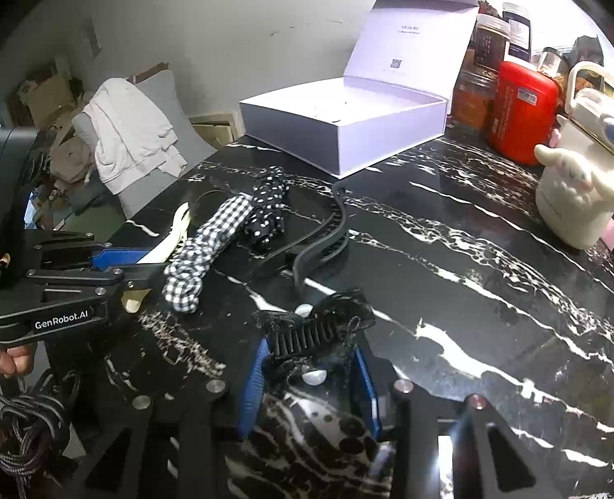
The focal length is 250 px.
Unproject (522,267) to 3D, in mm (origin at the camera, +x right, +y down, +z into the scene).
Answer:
(180, 10, 154)

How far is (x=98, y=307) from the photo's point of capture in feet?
0.322

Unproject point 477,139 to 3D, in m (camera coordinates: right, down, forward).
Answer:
(0.281, -0.191, 0.324)

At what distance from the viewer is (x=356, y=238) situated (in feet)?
0.636

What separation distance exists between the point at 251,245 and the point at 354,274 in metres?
0.084

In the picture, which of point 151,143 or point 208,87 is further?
point 208,87

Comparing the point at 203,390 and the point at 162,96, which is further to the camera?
the point at 162,96

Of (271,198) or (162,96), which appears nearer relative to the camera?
(271,198)

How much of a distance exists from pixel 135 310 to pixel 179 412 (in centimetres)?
13.3

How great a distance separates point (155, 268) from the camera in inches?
6.19

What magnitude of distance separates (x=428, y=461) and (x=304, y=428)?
0.276ft

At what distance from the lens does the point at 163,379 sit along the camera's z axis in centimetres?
12.9

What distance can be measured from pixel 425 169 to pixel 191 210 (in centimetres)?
26.2

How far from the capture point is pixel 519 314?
129 mm

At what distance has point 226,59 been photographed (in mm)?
685

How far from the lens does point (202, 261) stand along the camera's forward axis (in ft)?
0.518

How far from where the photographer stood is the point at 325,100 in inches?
13.75
